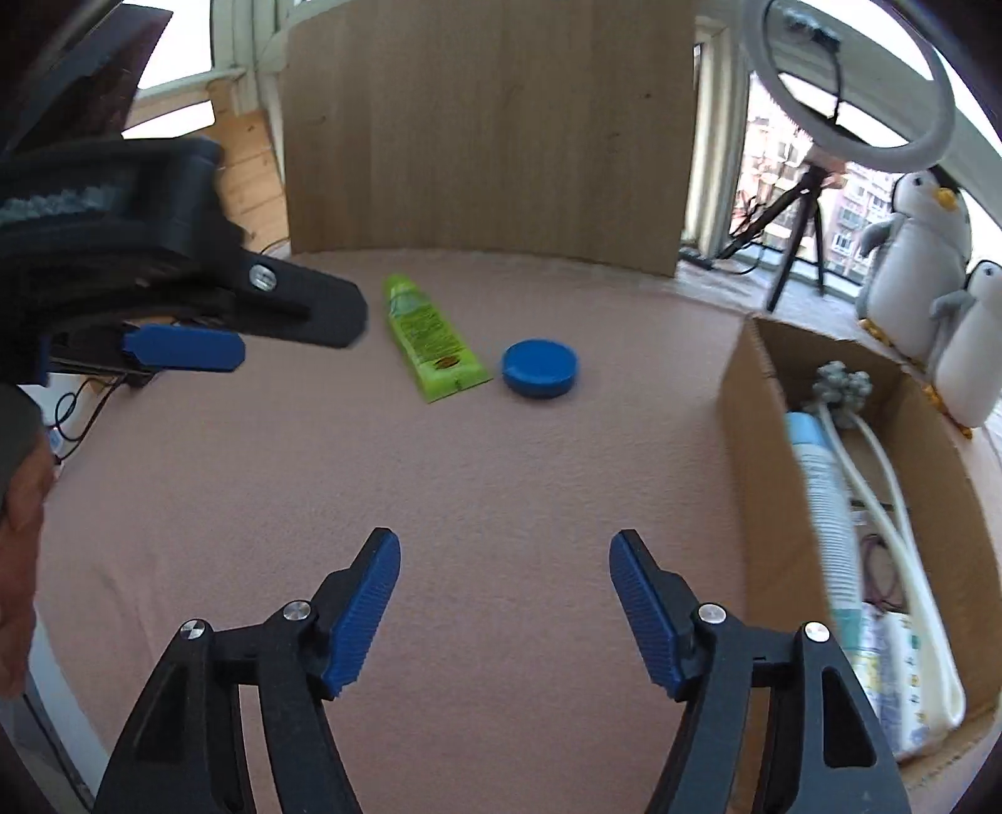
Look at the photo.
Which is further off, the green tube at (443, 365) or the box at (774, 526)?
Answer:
The green tube is the farther one.
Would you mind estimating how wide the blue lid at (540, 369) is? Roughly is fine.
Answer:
Best guess: 5 centimetres.
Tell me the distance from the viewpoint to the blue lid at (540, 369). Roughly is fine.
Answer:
That's 24 centimetres.
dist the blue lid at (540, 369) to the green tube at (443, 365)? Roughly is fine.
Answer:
I get 6 centimetres.
